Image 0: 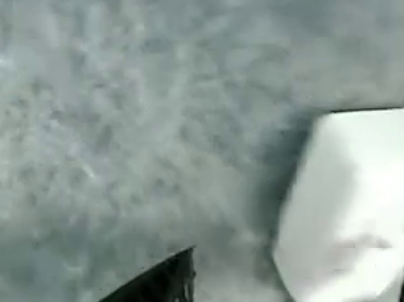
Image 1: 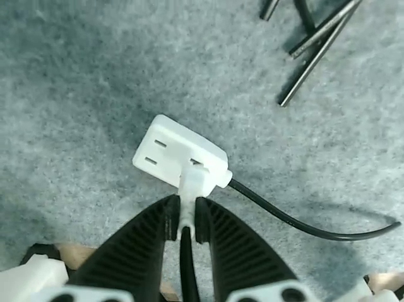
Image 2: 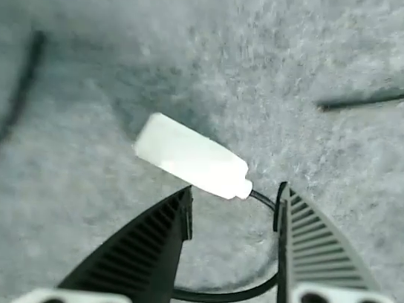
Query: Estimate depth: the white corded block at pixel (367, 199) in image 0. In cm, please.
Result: 12.1 centimeters
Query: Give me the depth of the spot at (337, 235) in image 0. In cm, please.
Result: 12.8 centimeters
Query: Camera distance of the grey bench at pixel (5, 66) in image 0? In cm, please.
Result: 12.4 centimeters
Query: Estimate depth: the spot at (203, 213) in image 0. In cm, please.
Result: 14.9 centimeters
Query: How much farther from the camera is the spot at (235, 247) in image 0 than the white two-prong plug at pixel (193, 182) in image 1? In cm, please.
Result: 2.1 centimeters
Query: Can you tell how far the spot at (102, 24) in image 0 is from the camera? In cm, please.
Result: 12.3 centimeters
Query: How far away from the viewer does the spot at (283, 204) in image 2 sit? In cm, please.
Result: 11.5 centimeters
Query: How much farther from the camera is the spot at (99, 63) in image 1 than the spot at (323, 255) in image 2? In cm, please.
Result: 6.4 centimeters
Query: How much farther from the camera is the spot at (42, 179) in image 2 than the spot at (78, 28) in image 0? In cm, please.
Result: 5.9 centimeters
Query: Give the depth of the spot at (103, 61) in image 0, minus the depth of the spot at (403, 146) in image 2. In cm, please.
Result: -3.5 centimeters
